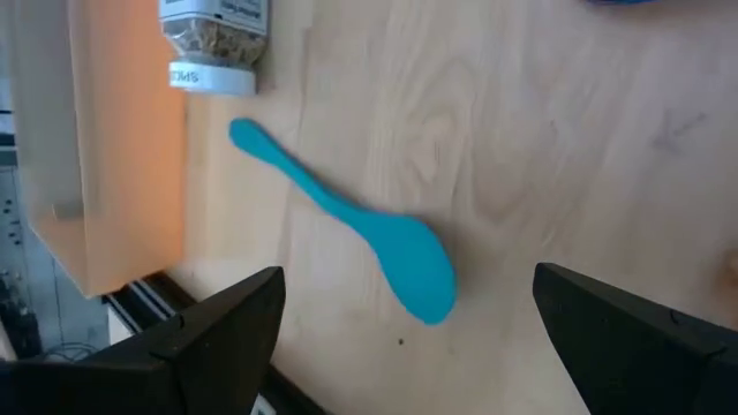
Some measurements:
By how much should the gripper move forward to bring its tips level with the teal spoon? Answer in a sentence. That'd be 5.7 centimeters.
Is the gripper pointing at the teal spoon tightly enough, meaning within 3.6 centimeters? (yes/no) Yes.
